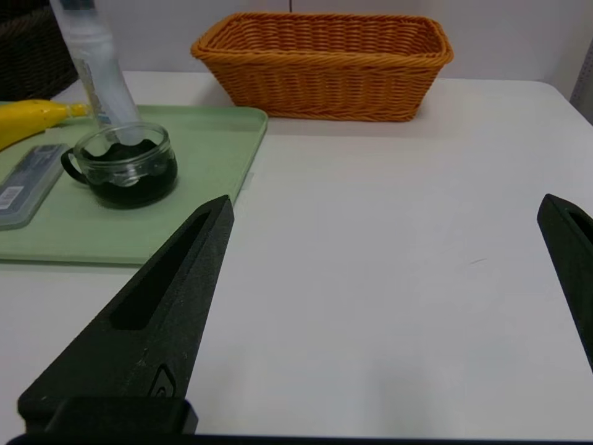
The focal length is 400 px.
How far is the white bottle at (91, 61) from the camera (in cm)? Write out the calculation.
True size ≈ 3.7 cm
Edge pixels: (76, 68), (115, 52)
Size in pixels = √((115 - 76)² + (68 - 52)²) = 42 px
Distance from the camera = focal length · true size / size in pixels = 400 · 3.7 / 42 = 35.2 cm
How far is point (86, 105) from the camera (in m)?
0.465
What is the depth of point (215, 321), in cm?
26.2
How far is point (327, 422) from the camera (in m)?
0.212
